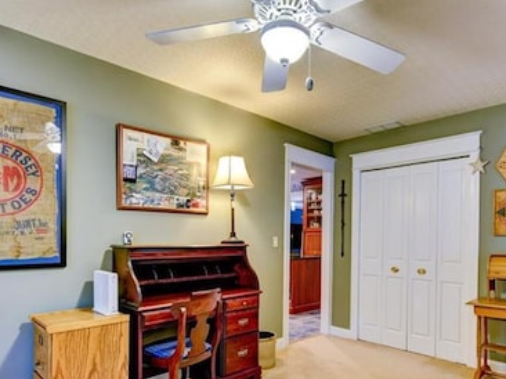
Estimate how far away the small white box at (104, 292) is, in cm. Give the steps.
Edge pixels: (105, 270), (105, 315)
True size ≈ 28.9 cm
Size in pixels = 315 - 270 = 45 px
Focal length ≈ 390 px
Depth = focal length · true size / size in pixels = 390 · 28.9 / 45 = 250.5 cm
